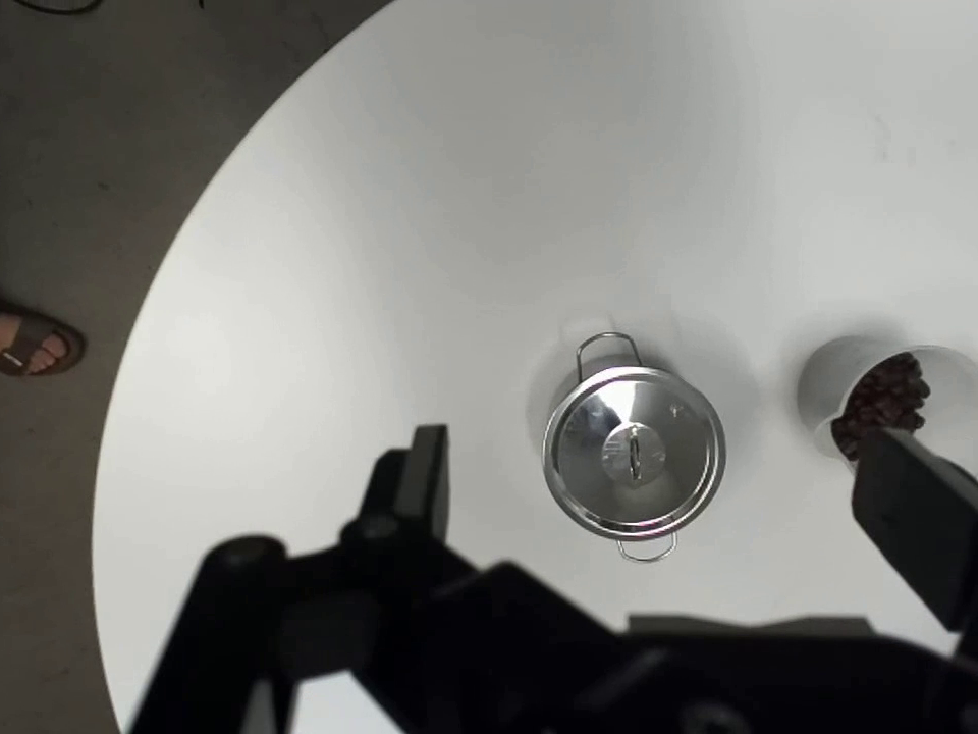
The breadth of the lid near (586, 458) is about 10.1 centimeters.
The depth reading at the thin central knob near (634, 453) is 41.9 centimeters.
